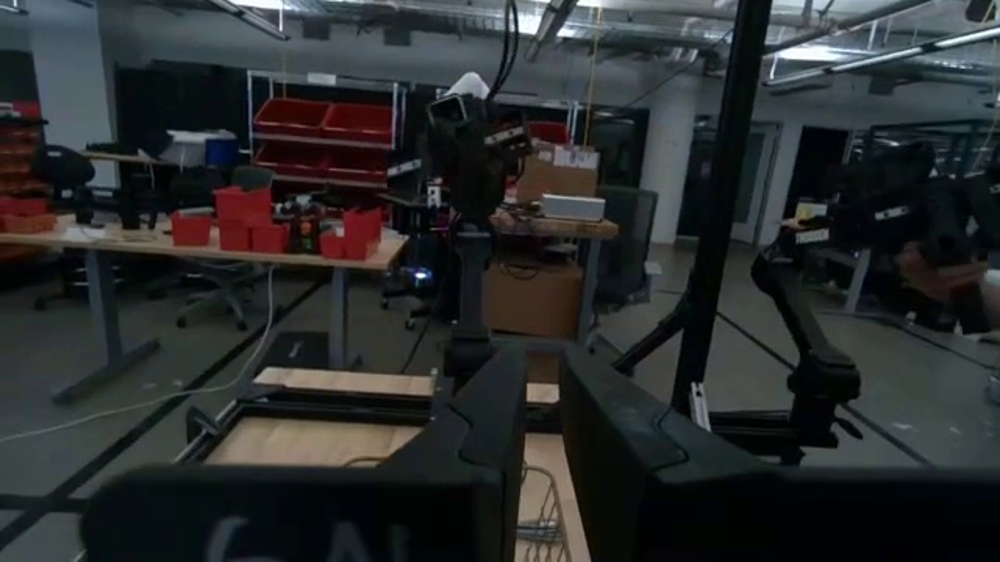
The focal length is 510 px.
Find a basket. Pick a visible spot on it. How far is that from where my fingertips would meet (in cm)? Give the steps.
Where the fingertips would meet: at (550, 374), depth ~ 11.0 cm
Basket: at (292, 117), depth ~ 425.4 cm
Ahead = object depth - fingertip depth = 425.4 - 11.0 = 414.4 cm
Right of the fingertips ~ -179.0 cm
Down from the fingertips ~ -143.9 cm
Straight-line distance = sqrt(ahead**2 + right**2 + down**2) = sqrt(414.4**2 + (-179.0)**2 + (-143.9)**2) = 473.8 cm
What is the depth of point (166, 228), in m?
2.446
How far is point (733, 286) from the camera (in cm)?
523.9
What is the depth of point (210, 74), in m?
4.406
